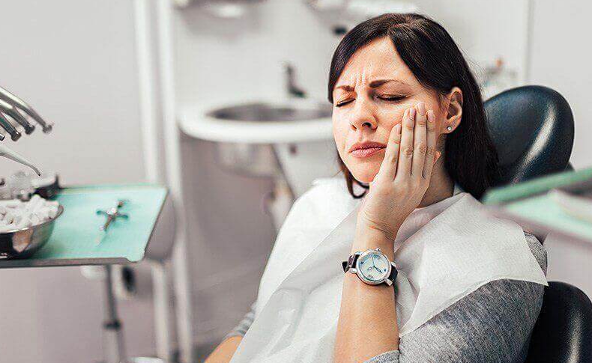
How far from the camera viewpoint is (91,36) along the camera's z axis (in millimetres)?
2087

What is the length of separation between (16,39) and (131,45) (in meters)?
0.36

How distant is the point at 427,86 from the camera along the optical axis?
43.2 inches

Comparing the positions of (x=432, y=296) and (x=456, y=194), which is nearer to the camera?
(x=432, y=296)

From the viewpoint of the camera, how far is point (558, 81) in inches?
77.3

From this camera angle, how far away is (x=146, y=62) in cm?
215

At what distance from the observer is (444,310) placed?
972mm

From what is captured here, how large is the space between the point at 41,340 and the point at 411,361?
1687mm

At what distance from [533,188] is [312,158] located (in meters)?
1.51

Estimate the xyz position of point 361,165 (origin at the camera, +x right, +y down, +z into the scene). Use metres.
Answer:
(0.11, -0.03, 1.12)

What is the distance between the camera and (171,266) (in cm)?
240

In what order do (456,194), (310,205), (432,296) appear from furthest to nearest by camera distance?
1. (310,205)
2. (456,194)
3. (432,296)

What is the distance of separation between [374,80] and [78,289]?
61.6 inches

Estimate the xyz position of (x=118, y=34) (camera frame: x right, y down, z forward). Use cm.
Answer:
(-59, -49, 214)

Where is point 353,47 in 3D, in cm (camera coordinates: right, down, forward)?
(10, -24, 116)

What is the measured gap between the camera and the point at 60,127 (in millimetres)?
2088

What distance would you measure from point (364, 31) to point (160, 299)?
1498 millimetres

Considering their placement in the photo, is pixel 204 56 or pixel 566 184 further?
pixel 204 56

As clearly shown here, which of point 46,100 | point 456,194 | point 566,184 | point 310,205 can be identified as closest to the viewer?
point 566,184

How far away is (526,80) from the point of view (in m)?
2.09

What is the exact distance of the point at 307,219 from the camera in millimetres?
1384

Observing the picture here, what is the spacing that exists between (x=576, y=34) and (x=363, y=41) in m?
1.02

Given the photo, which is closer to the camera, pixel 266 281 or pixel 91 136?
pixel 266 281
